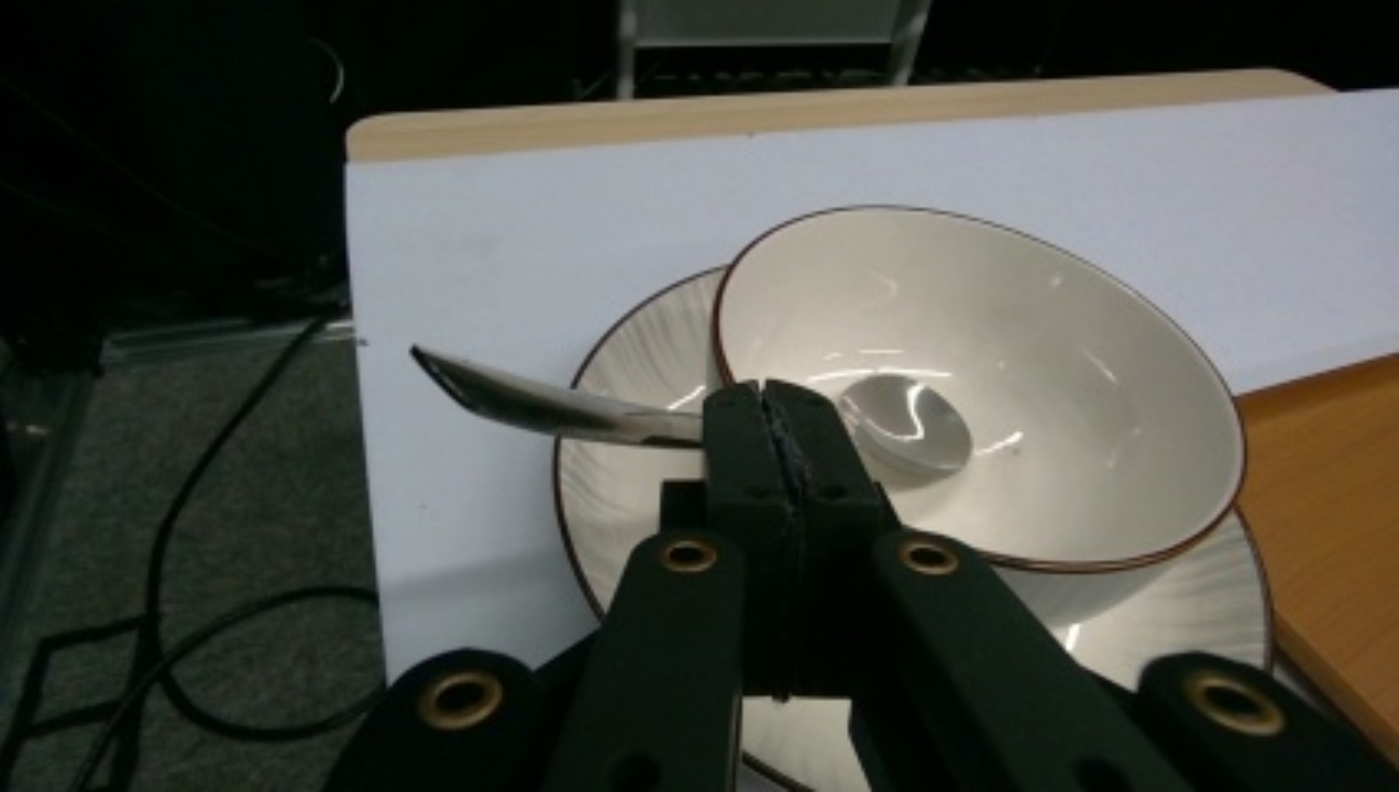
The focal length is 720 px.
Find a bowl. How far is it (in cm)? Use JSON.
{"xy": [928, 295], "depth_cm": 20.3}
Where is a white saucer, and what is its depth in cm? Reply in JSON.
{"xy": [1202, 612], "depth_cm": 17.8}
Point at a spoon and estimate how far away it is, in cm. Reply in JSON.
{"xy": [902, 420], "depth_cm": 19.0}
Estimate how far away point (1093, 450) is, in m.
0.184
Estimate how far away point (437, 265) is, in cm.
27.9
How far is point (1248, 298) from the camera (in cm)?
33.1
